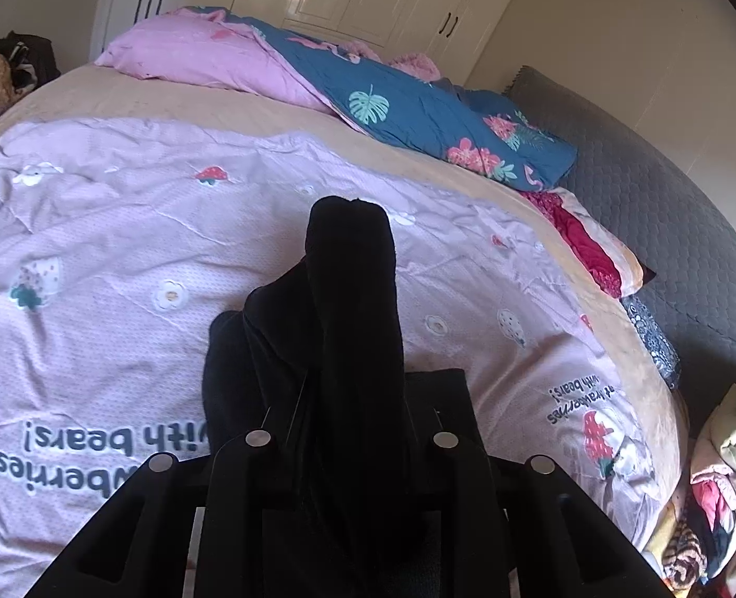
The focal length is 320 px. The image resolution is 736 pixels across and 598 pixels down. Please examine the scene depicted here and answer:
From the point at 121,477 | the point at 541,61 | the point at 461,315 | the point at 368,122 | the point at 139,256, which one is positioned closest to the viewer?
the point at 121,477

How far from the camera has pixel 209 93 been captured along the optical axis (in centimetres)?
66.9

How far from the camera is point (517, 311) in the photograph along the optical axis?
0.490m

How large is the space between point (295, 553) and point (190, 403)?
0.159 meters

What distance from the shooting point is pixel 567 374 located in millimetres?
436

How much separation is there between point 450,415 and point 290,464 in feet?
0.791

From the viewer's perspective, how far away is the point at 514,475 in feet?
0.211

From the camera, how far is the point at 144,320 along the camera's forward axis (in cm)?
23.3

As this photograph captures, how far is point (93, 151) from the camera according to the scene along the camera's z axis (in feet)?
1.001

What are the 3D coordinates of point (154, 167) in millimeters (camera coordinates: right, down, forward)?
(-293, -184, 347)

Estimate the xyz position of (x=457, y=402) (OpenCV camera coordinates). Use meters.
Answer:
(0.087, 0.099, 0.291)

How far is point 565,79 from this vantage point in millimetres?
1432

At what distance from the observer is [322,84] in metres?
0.757

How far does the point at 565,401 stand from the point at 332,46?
1110mm

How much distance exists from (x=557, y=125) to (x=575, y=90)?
469mm

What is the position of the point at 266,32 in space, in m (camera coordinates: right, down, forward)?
(-0.302, -0.839, 0.714)

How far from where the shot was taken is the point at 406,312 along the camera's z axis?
1.254 feet

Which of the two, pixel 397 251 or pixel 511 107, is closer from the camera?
pixel 397 251

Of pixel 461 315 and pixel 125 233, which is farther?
pixel 461 315

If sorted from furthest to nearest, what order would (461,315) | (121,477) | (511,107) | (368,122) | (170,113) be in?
1. (511,107)
2. (368,122)
3. (170,113)
4. (461,315)
5. (121,477)

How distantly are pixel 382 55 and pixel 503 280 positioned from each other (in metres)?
2.395

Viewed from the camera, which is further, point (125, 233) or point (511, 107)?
point (511, 107)

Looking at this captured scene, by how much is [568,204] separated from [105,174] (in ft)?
4.569
